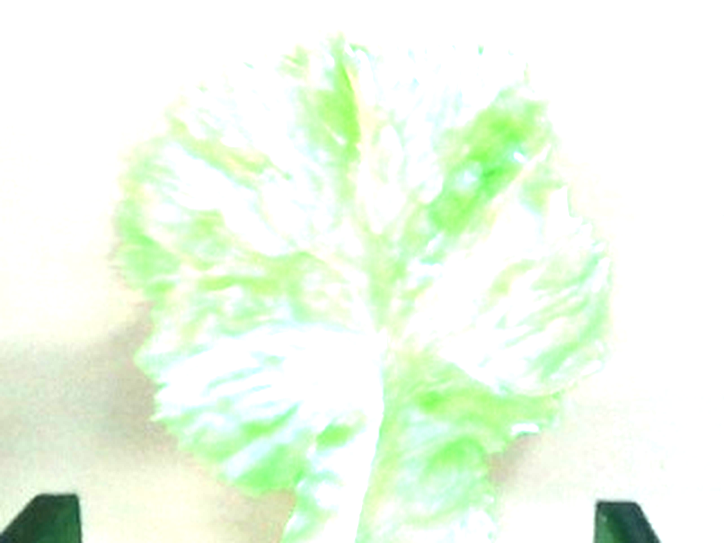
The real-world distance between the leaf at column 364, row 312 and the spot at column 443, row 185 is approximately 3.9 cm.
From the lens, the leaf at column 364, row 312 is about 22.3 cm away.
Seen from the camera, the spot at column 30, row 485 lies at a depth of 25.1 cm.
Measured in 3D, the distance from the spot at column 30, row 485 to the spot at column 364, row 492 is 9.4 cm.
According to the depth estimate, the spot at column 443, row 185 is 20.9 cm from the camera.
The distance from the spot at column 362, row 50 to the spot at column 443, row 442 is 10.5 cm.
